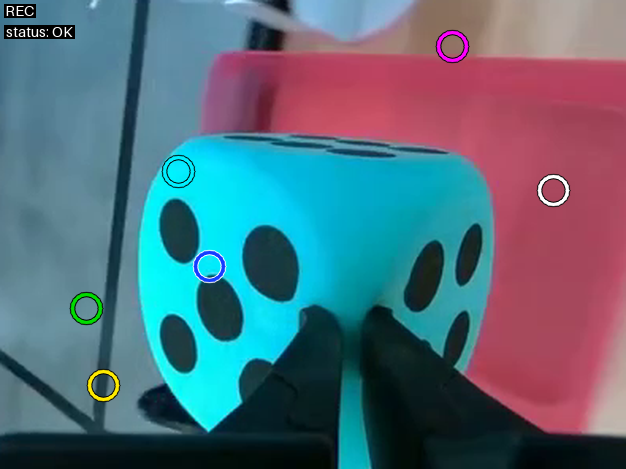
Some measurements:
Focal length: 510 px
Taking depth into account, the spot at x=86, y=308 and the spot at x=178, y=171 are 197.4 cm apart.
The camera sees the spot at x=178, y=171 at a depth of 12.7 cm.
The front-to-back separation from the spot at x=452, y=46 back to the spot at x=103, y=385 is 155.1 cm.
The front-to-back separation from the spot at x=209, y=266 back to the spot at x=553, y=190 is 16.3 cm.
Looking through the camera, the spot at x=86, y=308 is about 189.5 cm away.
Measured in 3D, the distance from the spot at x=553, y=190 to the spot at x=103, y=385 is 191.5 cm.
